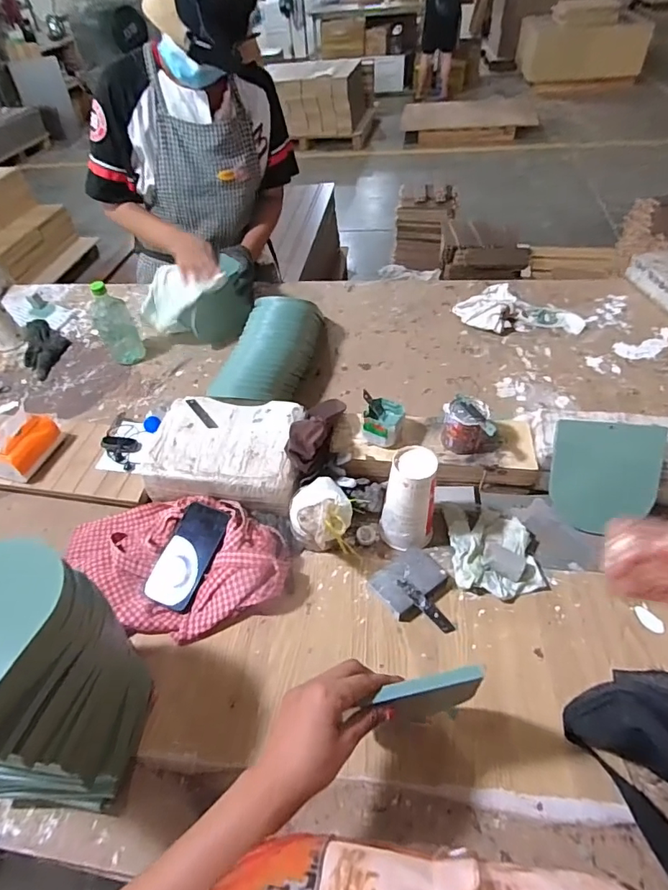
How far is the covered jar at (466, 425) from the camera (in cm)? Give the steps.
Edges: (464, 397), (464, 455)
Real size ~ 9.8 cm
Size in pixels = 455 - 397 = 58 px
Focal length ~ 480 px
Depth = focal length * real size / size in pixels = 480 * 9.8 / 58 = 81.1 cm
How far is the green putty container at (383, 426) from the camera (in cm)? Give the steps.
Edges: (383, 398), (383, 447)
Real size ~ 8.6 cm
Size in pixels = 447 - 398 = 49 px
Depth = focal length * real size / size in pixels = 480 * 8.6 / 49 = 84.2 cm
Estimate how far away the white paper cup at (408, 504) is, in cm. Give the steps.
Edges: (412, 446), (404, 551)
Real size ~ 16.0 cm
Size in pixels = sqrt((412 - 404)**2 + (551 - 446)**2) = 105 px
Depth = focal length * real size / size in pixels = 480 * 16.0 / 105 = 73.1 cm
